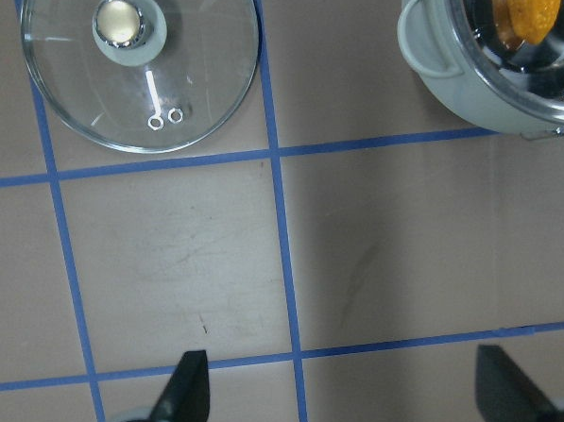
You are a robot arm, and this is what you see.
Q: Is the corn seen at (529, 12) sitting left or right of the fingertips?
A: Right
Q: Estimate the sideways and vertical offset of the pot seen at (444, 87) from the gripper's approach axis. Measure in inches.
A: 4.2 inches to the right; 5.2 inches up
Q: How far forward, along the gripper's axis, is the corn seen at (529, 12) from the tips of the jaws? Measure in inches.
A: 9.4 inches
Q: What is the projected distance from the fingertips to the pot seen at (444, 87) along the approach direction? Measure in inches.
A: 9.1 inches
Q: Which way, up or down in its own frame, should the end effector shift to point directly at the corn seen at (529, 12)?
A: Up
